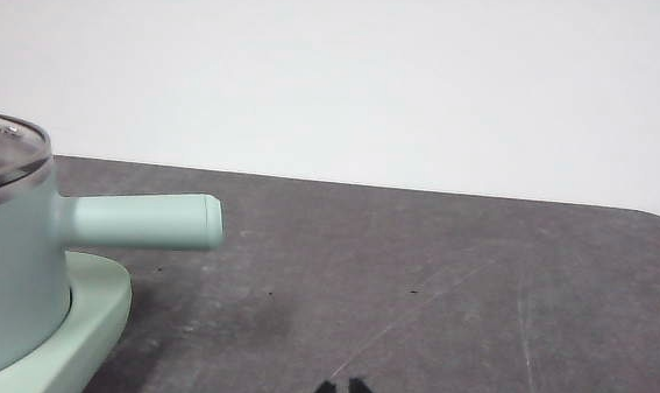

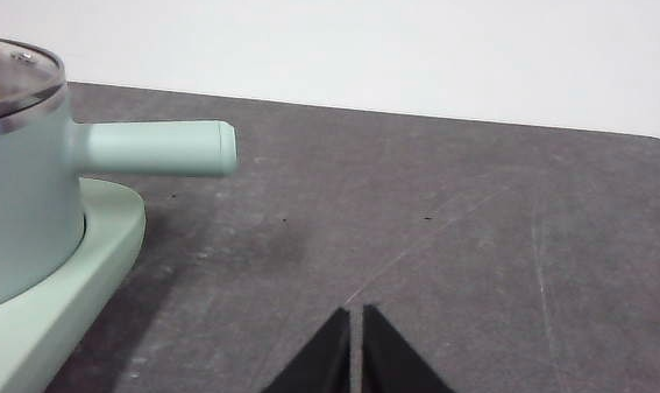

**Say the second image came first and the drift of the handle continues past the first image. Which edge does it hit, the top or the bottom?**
the bottom

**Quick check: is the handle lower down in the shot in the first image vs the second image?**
yes

